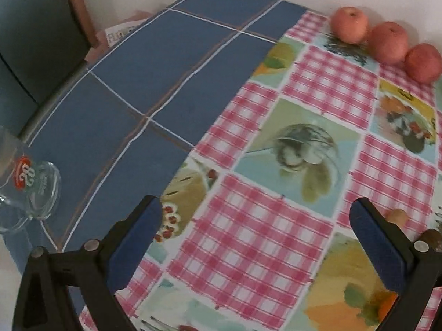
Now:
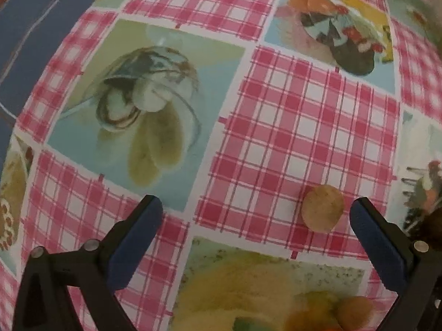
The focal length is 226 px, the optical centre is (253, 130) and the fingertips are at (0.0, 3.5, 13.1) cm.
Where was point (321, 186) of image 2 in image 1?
[394, 211]
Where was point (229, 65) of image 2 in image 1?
[353, 143]
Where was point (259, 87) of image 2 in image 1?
[367, 157]
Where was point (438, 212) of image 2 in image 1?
out of view
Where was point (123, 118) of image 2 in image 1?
[296, 164]
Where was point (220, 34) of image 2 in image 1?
[346, 123]
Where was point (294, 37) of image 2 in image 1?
[384, 129]
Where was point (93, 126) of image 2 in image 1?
[274, 166]
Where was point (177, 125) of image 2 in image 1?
[328, 173]
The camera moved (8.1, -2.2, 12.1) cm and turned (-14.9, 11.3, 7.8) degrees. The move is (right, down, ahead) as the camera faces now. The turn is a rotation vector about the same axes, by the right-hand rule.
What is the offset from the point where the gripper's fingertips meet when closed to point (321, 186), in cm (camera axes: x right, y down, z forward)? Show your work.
In image 1: (394, 211)
Lens distortion: too large to triangulate
Depth by eye ≈ 11.8 cm
Right of the camera ≈ 3.7 cm
Down from the camera ≈ 3.1 cm
Offset = (right, down, depth) - fingertips = (3.7, 3.1, 11.8) - (0.0, 3.5, 13.1) = (3.7, -0.4, -1.3) cm
Between the fingers? maybe
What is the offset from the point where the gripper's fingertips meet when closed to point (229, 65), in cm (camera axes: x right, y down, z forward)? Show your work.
In image 1: (353, 143)
Lens distortion: too large to triangulate
Depth by eye ≈ 14.6 cm
Right of the camera ≈ -1.6 cm
Down from the camera ≈ -4.4 cm
Offset = (right, down, depth) - fingertips = (-1.6, -4.4, 14.6) - (0.0, 3.5, 13.1) = (-1.6, -7.9, 1.5) cm
Between the fingers? no
